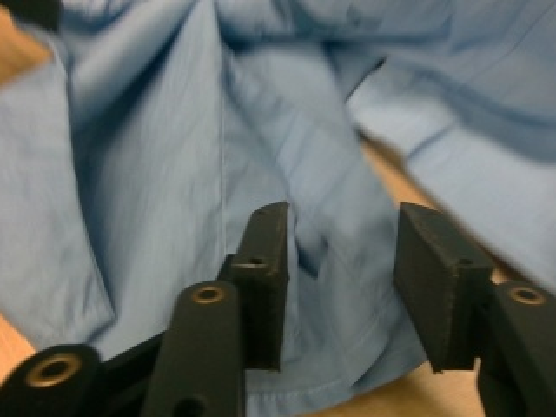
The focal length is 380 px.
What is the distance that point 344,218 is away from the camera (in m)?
0.111

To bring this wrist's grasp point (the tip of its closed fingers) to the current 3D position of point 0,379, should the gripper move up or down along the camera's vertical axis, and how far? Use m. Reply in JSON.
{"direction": "down", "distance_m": 0.056}

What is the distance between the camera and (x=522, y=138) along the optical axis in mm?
125

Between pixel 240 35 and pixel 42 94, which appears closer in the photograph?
pixel 42 94

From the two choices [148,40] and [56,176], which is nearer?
[56,176]

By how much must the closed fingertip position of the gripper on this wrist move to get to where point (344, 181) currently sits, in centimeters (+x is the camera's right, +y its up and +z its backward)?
(0.3, 1.5, -0.7)

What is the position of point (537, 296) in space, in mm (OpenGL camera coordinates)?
(44, -15, -60)

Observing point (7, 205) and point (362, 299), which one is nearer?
point (362, 299)

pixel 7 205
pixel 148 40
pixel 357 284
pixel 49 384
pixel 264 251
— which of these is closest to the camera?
pixel 49 384

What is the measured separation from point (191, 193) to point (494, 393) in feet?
0.316

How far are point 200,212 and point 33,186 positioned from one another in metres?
0.051

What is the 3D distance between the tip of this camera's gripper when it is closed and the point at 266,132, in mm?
50

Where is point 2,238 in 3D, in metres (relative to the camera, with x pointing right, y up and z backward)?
(-0.082, -0.009, -0.120)

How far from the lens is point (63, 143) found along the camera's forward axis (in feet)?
0.404

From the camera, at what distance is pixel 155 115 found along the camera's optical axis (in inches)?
5.83

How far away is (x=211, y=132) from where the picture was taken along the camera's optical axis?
0.128 m

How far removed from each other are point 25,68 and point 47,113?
0.451 feet

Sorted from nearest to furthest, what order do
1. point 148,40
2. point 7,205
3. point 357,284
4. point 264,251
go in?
1. point 264,251
2. point 357,284
3. point 7,205
4. point 148,40

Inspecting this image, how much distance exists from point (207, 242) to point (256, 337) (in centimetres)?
4.8

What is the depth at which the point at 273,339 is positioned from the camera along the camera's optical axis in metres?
0.073

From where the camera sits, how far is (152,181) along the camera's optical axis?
137 mm

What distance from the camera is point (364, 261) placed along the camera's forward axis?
101 mm

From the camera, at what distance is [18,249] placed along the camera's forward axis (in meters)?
0.120

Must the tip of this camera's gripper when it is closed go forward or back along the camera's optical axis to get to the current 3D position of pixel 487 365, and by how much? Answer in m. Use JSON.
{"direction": "back", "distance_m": 0.050}

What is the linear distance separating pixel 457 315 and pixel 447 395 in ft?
0.195

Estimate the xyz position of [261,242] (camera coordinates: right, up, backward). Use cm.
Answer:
(-0.3, -0.7, -8.2)
